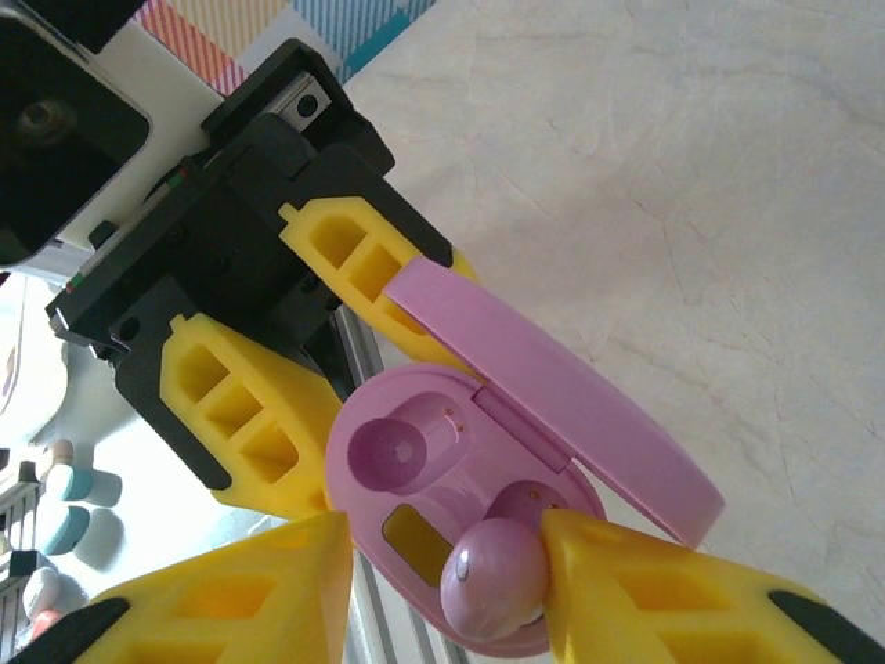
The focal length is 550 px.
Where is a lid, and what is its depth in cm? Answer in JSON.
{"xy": [588, 422], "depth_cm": 7.1}
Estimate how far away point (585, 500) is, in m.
0.096
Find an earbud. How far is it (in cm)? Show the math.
Position in the image: (495, 573)
Endpoints: (444, 570), (545, 590)
Apparent size = √((545 − 444)² + (590 − 570)²) = 103 px
Real size ≈ 1.6 cm
Distance from the camera = focal length × real size ÷ apparent size = 550 × 1.6 ÷ 103 = 8.5 cm
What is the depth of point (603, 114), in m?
0.408
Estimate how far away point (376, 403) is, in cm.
10.8
